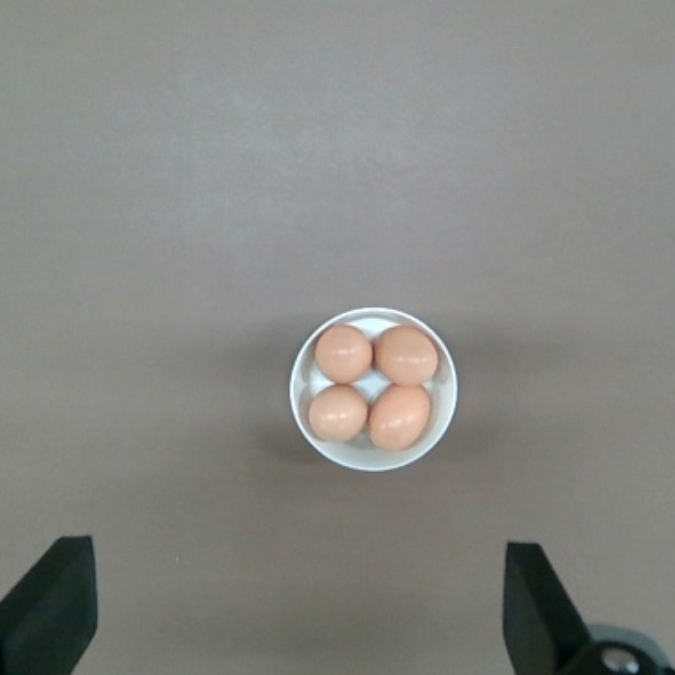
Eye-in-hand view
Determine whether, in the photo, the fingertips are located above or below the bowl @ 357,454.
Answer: In the photo, the fingertips are below the bowl @ 357,454.
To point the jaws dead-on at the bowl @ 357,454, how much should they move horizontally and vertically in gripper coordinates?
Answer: Move 1.8cm to the right and 9.1cm down.
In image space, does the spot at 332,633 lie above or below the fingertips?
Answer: The spot at 332,633 appears below the fingertips in the 2D image.
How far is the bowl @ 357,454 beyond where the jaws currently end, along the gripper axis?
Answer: Something like 33.9cm.
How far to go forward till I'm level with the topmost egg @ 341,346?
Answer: 32.8cm.
